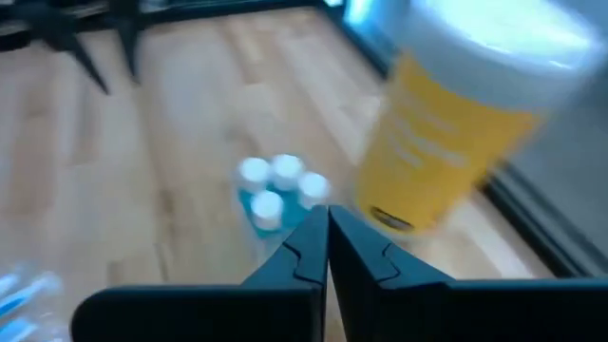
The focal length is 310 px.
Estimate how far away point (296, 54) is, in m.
0.504
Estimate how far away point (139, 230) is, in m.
0.299
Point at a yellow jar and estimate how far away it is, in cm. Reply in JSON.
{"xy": [501, 57], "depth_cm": 15.9}
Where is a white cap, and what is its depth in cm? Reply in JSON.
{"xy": [313, 184], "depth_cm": 23.9}
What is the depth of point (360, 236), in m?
0.080
